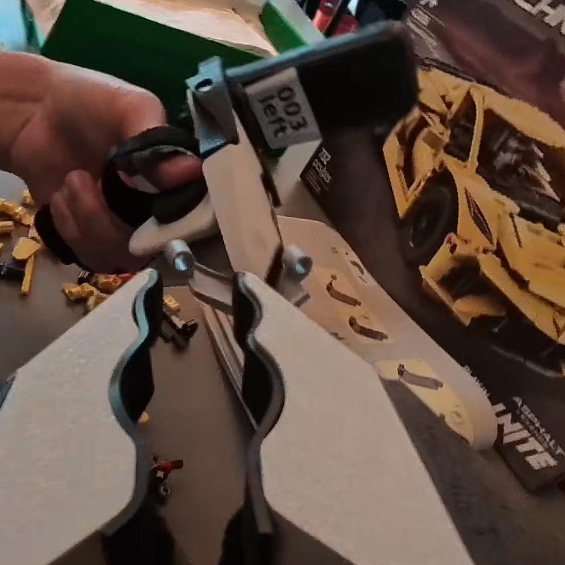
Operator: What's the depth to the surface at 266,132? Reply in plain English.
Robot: The distance between the camera and the surface at 266,132 comes out to 30.1 centimetres.
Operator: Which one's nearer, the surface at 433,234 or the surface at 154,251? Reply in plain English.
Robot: Comparing the surface at 433,234 and the surface at 154,251, the smaller distance from the camera belongs to the surface at 154,251.
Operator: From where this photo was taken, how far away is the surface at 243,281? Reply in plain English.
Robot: The estimated depth of the surface at 243,281 from the camera is 12.6 centimetres.
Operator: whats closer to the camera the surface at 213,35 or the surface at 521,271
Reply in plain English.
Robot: Looking at the surface at 213,35 and the surface at 521,271, the camera sits closer to the surface at 521,271.
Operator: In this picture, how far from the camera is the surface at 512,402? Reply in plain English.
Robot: The estimated depth of the surface at 512,402 from the camera is 42.0 centimetres.
